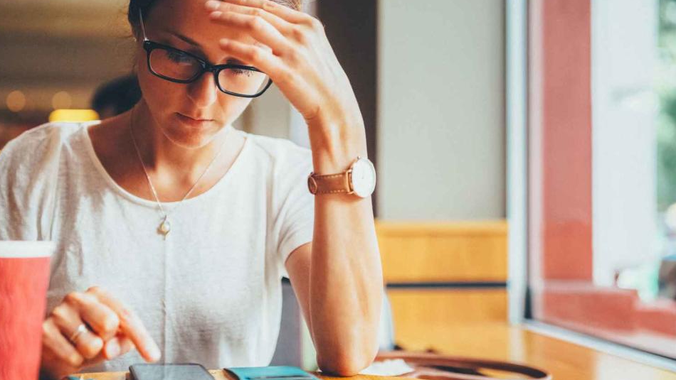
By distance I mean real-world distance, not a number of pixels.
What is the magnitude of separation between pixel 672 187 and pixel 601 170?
6521 millimetres

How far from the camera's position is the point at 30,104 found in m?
10.2

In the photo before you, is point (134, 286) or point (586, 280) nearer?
point (134, 286)

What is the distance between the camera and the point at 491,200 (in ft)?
10.5

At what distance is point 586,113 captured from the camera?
3.24 meters

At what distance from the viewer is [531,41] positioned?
3.19 m

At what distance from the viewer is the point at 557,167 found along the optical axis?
3220 mm

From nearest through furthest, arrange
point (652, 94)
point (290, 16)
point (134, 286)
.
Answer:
point (290, 16)
point (134, 286)
point (652, 94)

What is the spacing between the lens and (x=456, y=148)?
3143mm

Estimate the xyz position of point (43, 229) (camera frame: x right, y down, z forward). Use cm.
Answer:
(-45, 6, 122)

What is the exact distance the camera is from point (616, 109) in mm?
3319

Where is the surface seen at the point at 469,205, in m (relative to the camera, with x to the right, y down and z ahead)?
(0.52, 0.06, 3.18)

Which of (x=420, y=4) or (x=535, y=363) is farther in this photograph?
(x=420, y=4)

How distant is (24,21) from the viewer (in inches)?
357

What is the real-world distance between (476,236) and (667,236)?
2521 millimetres

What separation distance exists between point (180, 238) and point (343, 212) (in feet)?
1.17

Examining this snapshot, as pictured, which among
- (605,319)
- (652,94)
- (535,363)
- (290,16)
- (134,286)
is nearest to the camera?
(290,16)

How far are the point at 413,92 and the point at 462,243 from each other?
617 millimetres

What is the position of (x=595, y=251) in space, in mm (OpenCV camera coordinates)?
(1043, 248, 3262)

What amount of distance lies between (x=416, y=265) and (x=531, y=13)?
1.13 m

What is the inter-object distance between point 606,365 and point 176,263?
1218 millimetres

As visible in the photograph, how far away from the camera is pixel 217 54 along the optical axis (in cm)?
106
